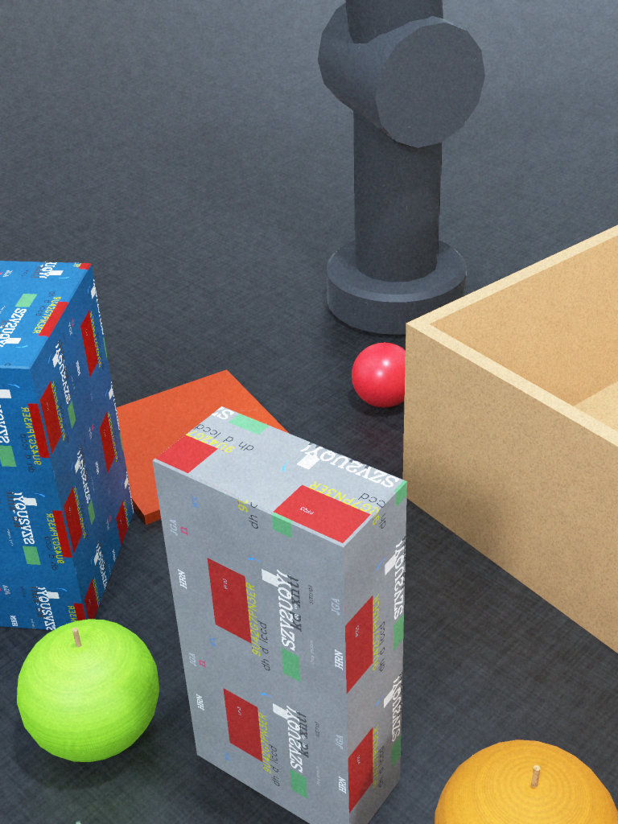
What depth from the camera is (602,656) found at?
546 mm

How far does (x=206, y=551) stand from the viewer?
41.3 centimetres

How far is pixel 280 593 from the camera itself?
1.304ft

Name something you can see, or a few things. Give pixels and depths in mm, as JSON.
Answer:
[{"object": "box", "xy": [288, 612], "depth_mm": 401}]

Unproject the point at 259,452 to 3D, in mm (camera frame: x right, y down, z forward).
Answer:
(-18, 15, 403)

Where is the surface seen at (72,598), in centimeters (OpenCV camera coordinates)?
(-12.1, 9.5, 55.6)

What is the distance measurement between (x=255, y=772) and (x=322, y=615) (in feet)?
0.423

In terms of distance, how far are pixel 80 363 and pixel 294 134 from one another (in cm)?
64.1

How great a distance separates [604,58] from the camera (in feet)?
4.173

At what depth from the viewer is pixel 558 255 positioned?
0.636 metres

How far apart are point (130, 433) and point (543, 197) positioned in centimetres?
47.4

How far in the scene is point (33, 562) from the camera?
21.40 inches

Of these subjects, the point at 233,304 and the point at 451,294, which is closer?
the point at 451,294

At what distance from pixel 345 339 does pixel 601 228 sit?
27.6cm

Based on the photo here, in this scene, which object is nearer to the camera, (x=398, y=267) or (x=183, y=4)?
(x=398, y=267)

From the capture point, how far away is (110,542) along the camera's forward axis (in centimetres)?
60.2

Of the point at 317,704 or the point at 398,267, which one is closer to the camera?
the point at 317,704

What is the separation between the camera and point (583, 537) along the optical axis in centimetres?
53.3
